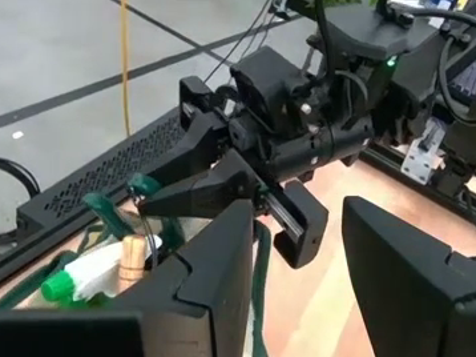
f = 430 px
Question: Would a person facing the camera need to reach to their left to get the wooden handle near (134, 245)? Format: JSON
Answer: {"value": "no"}

Question: If only the right half of the picture were kept, would the wooden handle be cropped out? Format: JSON
Answer: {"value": "yes"}

Question: To drop the green nozzle cap near (57, 287) out of the shot soonest, which way should the camera pan, right or left? Format: JSON
Answer: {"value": "right"}

